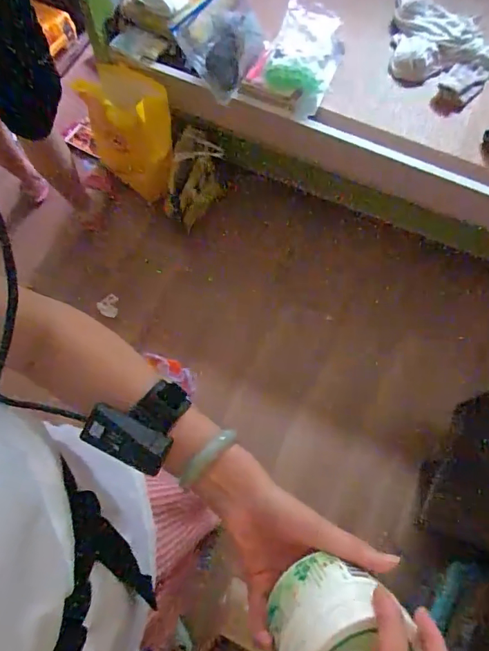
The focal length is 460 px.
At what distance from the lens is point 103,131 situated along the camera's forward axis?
5.078 ft

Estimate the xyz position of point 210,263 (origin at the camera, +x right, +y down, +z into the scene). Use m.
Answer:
(-0.126, -0.231, 1.709)

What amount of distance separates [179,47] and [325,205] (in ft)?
2.076

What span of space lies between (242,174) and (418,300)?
760mm

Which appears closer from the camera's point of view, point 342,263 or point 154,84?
point 154,84

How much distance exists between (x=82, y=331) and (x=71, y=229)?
1328mm

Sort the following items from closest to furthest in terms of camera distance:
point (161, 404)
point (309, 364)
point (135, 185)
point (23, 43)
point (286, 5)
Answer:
point (161, 404)
point (23, 43)
point (286, 5)
point (135, 185)
point (309, 364)

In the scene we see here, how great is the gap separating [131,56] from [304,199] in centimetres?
66.7

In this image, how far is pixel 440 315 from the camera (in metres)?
1.640

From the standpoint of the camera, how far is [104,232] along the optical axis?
1626 millimetres

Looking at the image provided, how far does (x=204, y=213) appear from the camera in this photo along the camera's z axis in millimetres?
1647

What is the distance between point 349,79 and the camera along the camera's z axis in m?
1.408

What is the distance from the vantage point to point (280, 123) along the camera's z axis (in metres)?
1.340

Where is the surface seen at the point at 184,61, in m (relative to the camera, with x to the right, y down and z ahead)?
(-0.172, -0.763, 1.333)

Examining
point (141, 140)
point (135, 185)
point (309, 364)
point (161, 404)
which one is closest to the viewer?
point (161, 404)

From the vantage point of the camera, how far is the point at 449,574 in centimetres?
79.1

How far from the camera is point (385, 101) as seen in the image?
1410mm

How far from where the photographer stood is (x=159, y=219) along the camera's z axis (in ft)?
5.492

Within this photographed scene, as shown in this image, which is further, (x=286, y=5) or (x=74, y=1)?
(x=74, y=1)

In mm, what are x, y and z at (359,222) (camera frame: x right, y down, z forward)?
(383, -344, 1541)

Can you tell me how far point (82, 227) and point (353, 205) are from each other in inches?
36.49

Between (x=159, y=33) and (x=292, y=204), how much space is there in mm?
633
